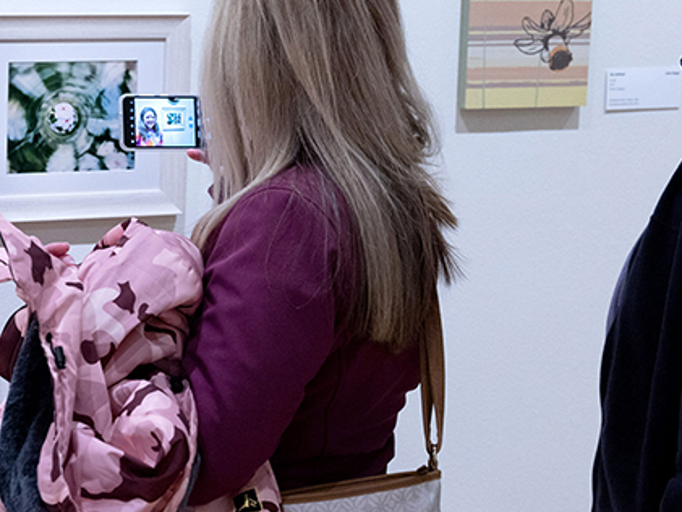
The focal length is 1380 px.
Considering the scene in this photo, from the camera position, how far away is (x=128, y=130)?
2071 mm

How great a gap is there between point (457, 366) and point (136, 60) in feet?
3.26

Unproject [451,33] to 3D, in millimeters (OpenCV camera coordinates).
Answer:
(236, -477, 2967)

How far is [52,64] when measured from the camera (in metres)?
2.63

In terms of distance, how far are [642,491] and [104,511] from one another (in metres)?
0.66

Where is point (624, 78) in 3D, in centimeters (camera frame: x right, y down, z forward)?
(65, -40, 317)

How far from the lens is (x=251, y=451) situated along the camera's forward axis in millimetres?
1471

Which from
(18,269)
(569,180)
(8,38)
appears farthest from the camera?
(569,180)

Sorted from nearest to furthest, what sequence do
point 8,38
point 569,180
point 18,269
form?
point 18,269
point 8,38
point 569,180

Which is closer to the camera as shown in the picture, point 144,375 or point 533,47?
point 144,375

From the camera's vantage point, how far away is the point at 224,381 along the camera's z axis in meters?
1.45

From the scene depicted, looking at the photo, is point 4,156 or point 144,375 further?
point 4,156

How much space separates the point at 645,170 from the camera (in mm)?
3229

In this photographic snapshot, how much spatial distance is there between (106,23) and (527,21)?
93 centimetres

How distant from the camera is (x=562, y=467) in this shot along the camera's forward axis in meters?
3.22

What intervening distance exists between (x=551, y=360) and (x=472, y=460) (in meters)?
0.30

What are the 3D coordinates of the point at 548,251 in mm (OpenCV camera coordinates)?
(471, -9, 3151)

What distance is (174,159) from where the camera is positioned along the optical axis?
9.04ft

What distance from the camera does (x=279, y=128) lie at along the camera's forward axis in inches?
61.6

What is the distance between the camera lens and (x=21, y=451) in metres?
1.46

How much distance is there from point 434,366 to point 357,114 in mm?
324

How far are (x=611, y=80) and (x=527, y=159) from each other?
0.27 metres

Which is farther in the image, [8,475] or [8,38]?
[8,38]
